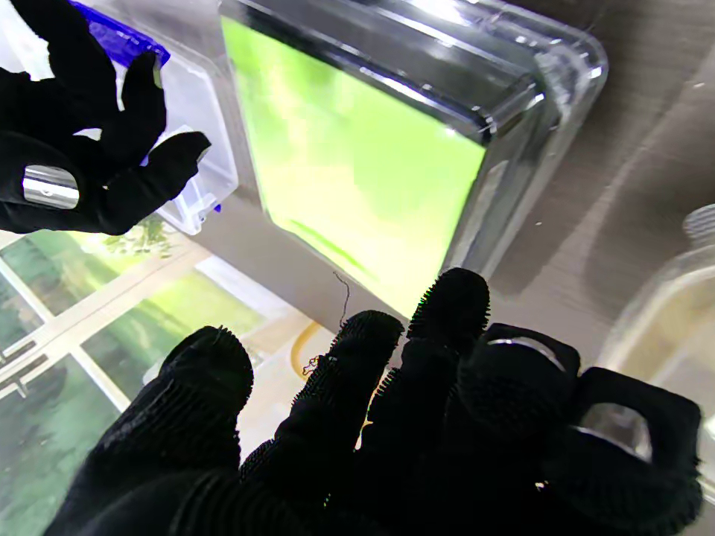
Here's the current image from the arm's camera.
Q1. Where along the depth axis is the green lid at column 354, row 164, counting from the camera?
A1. 0.170 meters

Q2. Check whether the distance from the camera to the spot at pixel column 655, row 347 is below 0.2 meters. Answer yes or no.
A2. yes

